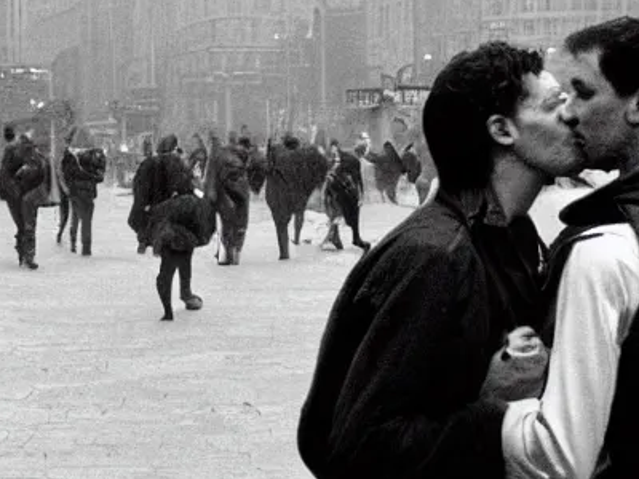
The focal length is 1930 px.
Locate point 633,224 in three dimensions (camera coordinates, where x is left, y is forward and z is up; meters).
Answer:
(-0.45, 2.74, 0.02)

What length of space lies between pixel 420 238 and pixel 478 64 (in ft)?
1.09

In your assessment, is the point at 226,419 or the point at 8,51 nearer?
the point at 226,419

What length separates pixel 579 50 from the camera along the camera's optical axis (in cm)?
293

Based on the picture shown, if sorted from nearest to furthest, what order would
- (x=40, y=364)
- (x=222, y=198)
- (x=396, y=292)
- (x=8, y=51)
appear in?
(x=396, y=292), (x=40, y=364), (x=222, y=198), (x=8, y=51)

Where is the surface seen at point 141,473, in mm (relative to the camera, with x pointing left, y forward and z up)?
(731, 7923, -961)

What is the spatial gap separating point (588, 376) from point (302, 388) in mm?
8120

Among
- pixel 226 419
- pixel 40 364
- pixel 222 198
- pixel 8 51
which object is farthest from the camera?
pixel 8 51

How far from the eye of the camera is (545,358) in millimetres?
2721

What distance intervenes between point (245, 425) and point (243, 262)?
44.8 feet

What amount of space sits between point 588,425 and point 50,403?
7815 millimetres

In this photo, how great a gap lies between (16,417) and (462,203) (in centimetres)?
698

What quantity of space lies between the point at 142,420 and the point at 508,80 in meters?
6.76

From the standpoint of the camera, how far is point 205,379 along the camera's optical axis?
443 inches

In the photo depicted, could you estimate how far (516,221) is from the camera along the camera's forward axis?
9.99 feet

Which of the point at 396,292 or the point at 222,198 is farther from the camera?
the point at 222,198

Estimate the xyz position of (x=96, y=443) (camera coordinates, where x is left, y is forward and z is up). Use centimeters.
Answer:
(101, 879, -93)

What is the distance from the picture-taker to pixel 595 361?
2.64m

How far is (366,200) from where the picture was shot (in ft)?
145

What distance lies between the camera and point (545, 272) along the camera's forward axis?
2933 mm

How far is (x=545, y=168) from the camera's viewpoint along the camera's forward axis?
9.72 ft

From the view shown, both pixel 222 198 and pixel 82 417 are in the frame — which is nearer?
pixel 82 417

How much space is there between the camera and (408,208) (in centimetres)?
4144
